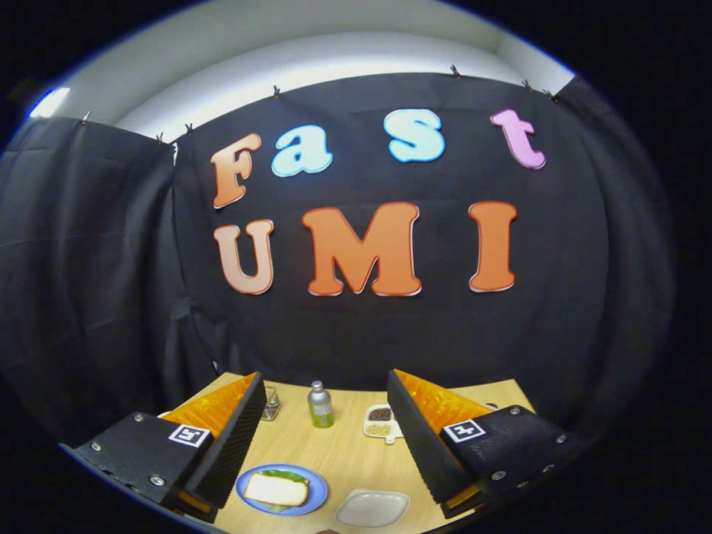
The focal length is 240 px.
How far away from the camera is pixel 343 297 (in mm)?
780

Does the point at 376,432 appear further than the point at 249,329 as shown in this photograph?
No

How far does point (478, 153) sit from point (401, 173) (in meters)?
0.258

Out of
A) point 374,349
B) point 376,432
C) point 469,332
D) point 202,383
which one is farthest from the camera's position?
point 202,383

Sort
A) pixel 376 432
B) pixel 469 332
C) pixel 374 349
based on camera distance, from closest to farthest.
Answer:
pixel 376 432 < pixel 469 332 < pixel 374 349

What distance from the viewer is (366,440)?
18.72 inches

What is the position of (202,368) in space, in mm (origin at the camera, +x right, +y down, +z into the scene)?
(-760, 585, 943)

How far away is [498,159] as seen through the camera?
573 millimetres

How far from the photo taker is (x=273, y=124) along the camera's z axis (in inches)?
28.24

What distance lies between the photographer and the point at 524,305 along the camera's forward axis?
0.633 m

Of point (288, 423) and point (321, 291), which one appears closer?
point (288, 423)

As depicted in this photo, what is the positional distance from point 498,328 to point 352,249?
55.4 cm

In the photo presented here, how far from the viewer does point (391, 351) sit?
77.5 centimetres

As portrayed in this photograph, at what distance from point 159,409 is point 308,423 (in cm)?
79.5

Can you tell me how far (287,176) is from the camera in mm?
741

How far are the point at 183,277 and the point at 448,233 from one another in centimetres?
114.6

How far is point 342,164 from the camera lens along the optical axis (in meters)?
0.687

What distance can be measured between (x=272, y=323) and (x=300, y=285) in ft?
0.800

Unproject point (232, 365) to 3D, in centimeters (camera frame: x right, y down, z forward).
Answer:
(-62.5, 58.4, 104.3)

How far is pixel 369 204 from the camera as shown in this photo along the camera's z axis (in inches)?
27.34

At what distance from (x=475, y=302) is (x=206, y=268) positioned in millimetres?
1070

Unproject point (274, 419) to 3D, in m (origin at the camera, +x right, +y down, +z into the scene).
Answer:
(-0.227, 0.524, 0.562)
